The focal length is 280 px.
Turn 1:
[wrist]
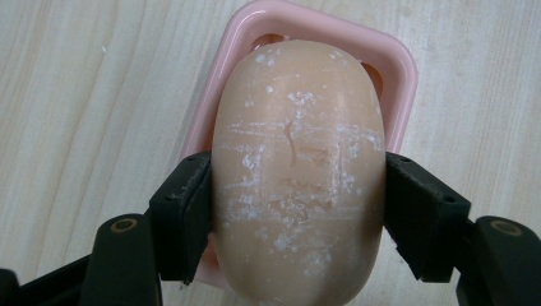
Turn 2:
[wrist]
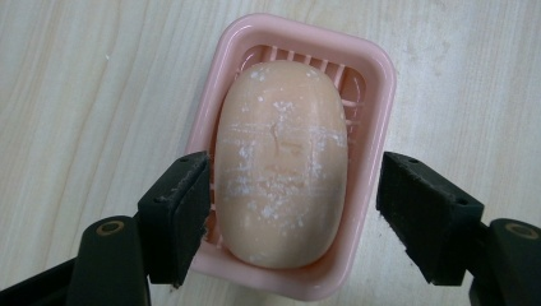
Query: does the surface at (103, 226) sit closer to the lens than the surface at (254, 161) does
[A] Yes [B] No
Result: A
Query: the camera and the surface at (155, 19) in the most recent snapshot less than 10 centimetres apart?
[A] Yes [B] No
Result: B
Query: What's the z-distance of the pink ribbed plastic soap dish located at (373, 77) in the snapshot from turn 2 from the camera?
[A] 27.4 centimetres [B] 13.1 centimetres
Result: B
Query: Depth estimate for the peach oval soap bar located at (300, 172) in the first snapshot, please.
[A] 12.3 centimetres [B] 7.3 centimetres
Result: B
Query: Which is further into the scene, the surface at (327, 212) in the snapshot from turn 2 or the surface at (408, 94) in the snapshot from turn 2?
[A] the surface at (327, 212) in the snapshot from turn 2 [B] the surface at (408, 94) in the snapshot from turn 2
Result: B
